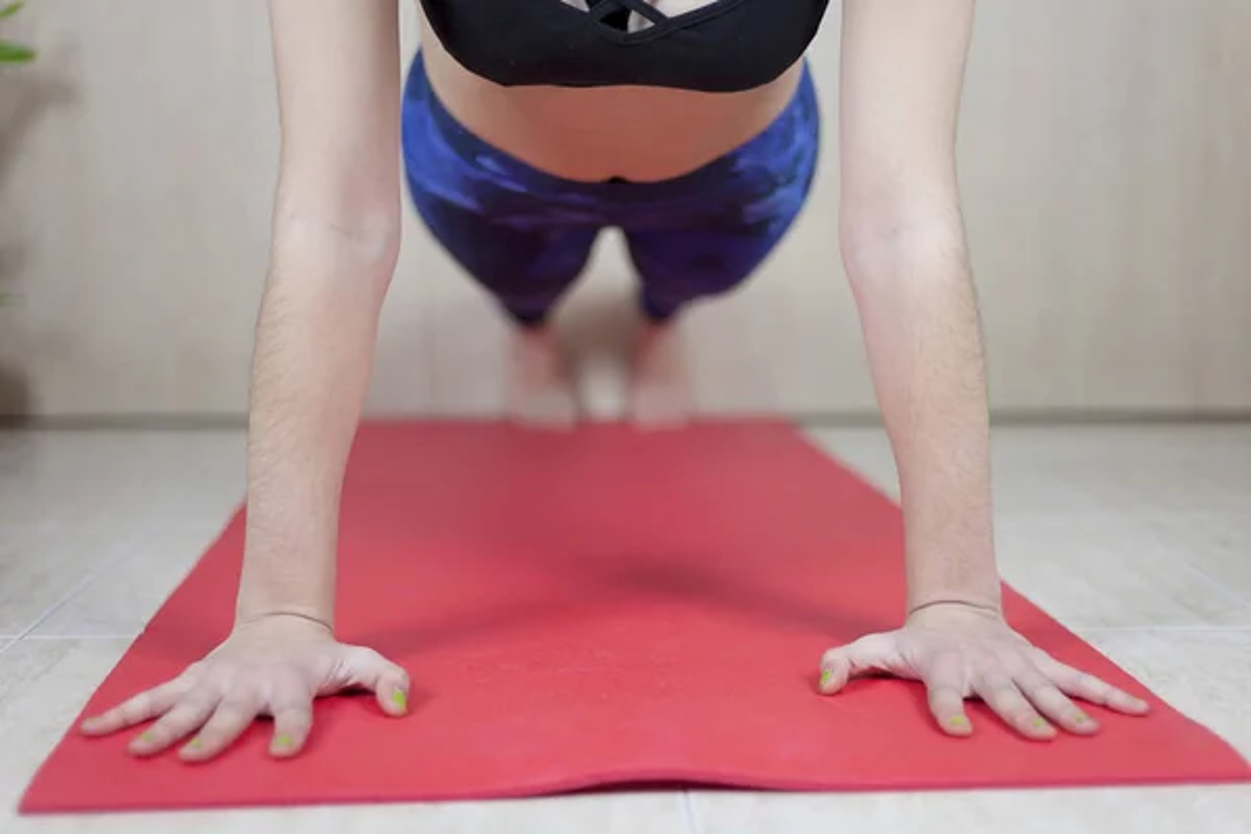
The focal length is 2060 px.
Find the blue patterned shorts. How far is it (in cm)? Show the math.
Position in the image: (570, 215)
Endpoints: (415, 203), (799, 211)
Apparent size = sqrt((799 - 415)**2 + (211 - 203)**2) = 384 px
Real size ~ 35.0 cm
Distance from the camera = focal length * real size / apparent size = 2060 * 35.0 / 384 = 187.8 cm
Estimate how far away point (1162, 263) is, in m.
2.595
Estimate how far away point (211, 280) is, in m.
2.518
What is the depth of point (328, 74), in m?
1.358
